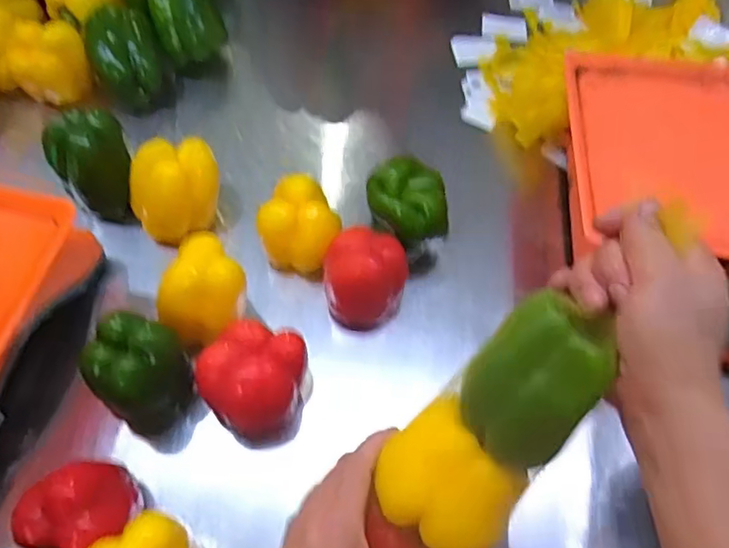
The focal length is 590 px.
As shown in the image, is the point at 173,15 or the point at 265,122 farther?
the point at 265,122

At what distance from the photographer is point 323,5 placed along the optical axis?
3.460ft

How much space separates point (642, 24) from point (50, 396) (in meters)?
0.866

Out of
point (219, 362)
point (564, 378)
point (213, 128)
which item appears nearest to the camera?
point (564, 378)

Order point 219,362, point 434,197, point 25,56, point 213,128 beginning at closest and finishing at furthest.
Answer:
point 219,362 → point 434,197 → point 25,56 → point 213,128

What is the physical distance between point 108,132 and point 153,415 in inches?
11.01

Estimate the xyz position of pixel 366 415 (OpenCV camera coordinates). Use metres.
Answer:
(0.002, 0.141, 0.591)

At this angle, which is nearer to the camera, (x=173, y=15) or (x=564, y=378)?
(x=564, y=378)

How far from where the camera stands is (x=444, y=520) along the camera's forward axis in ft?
1.183

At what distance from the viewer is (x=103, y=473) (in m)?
0.436

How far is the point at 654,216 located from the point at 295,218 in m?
0.323

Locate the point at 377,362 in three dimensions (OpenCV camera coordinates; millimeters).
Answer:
(13, 88, 589)

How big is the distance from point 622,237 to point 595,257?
0.020 m

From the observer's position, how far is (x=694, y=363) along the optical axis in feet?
0.999

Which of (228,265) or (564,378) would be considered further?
(228,265)

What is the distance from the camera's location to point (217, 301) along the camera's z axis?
51.1 centimetres

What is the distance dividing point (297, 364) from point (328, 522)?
0.520ft

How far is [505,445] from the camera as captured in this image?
34.7 cm

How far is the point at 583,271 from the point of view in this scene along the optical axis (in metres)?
0.357

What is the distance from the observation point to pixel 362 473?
0.385 meters

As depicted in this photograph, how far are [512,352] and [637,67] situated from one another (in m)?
0.447

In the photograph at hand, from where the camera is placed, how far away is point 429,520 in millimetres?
365

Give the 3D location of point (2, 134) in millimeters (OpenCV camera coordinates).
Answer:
(-475, -184, 777)
